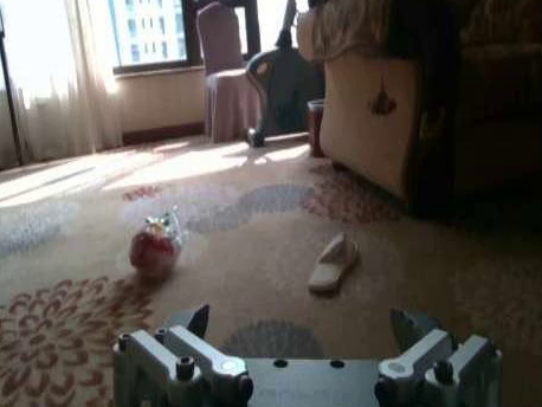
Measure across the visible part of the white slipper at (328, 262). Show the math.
Actual span ≈ 9.1 cm
Edge pixels: (320, 256), (345, 274)
Span in pixels = √((345 - 320)² + (274 - 256)²) = 31 px
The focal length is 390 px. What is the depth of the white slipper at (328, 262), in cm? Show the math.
Depth = focal length × actual span / span in pixels = 390 × 9.1 / 31 = 114.5 cm
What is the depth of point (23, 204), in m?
2.104
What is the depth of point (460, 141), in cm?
143.4
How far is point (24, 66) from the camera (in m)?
3.143
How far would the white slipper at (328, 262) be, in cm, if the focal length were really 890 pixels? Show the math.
Depth = focal length × actual span / span in pixels = 890 × 9.1 / 31 = 261.3 cm
